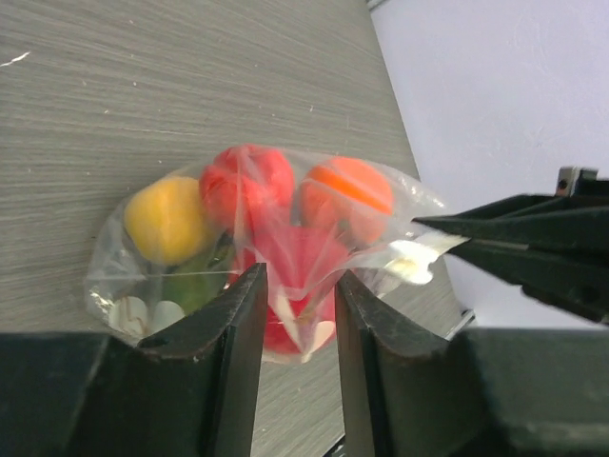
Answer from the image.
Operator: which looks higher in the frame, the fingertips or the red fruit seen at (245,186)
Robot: The red fruit seen at (245,186) is higher in the frame.
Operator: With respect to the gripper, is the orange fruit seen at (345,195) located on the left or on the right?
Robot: Right.
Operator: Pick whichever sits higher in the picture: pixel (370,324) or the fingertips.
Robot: The fingertips are higher in the picture.
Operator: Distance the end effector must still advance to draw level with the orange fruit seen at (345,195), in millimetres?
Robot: 62 millimetres from the fingertips.
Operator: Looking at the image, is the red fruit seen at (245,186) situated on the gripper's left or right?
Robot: Left for the red fruit seen at (245,186).
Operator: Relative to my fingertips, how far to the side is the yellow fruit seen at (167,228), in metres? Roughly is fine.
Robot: Should be 0.09 metres to the left.
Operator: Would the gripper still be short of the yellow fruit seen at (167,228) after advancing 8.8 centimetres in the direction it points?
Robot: no
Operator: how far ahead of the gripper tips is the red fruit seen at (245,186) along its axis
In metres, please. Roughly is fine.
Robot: Something like 0.08 metres.
